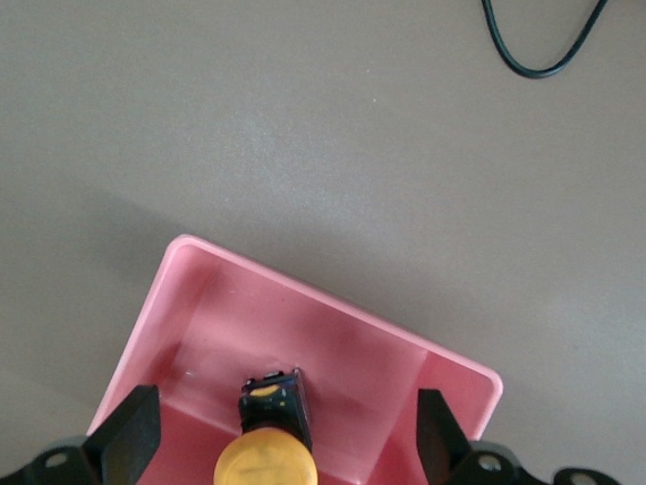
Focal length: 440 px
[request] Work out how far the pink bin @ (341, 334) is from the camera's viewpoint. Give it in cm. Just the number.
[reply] 24.1
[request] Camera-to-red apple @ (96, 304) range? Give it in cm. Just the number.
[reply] not found
